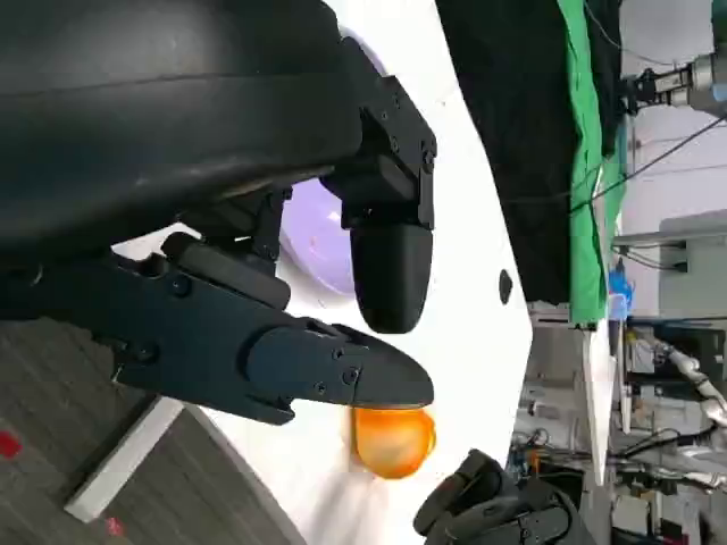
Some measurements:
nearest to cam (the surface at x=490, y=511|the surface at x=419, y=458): The surface at x=490, y=511
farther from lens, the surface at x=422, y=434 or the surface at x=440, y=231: The surface at x=440, y=231
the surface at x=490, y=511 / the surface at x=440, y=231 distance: 0.331 metres
